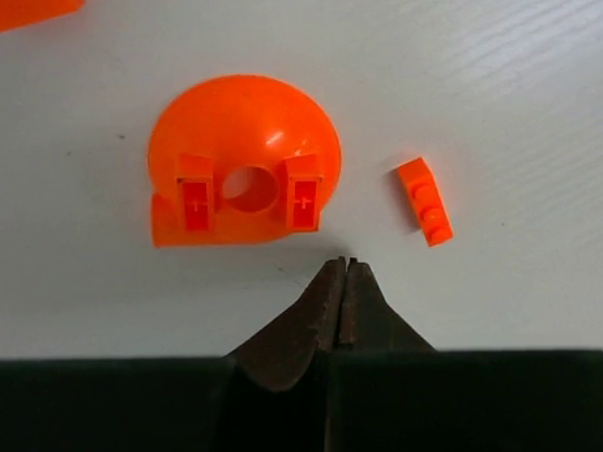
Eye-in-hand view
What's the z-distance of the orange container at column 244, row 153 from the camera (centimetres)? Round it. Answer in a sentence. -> The z-distance from the camera to the orange container at column 244, row 153 is 11 cm.
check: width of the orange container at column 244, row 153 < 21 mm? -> no
